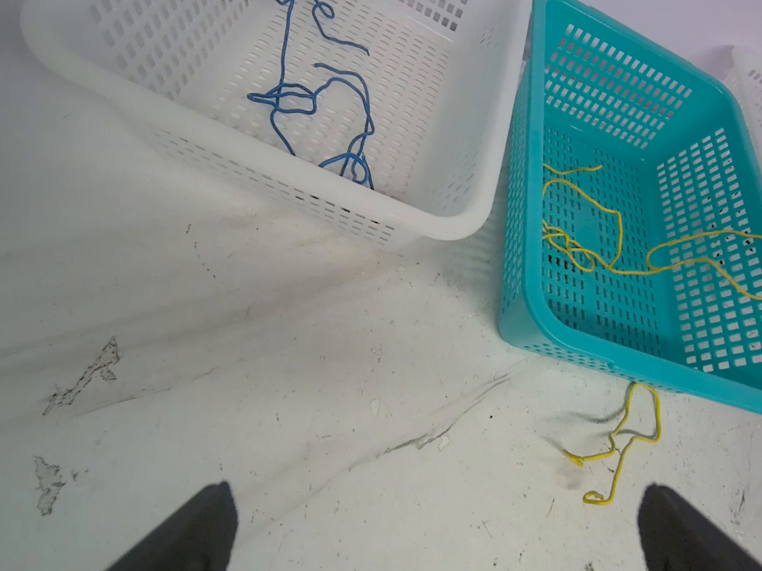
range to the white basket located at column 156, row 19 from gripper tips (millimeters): 339
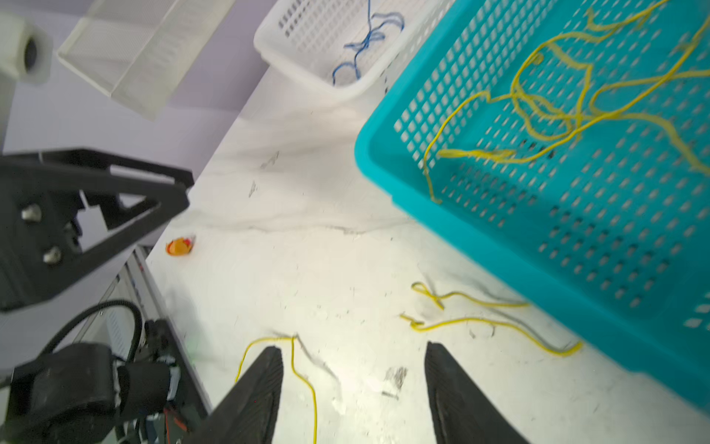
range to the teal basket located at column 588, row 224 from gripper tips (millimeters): 230
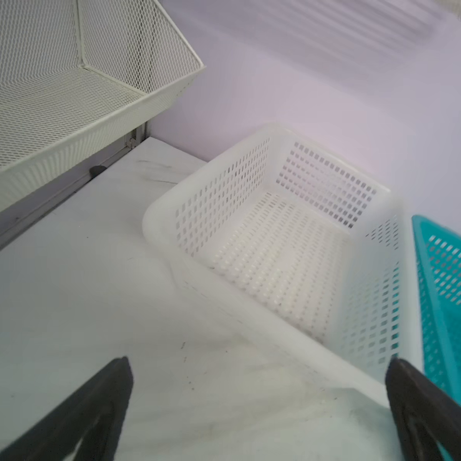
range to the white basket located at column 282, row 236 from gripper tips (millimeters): 323
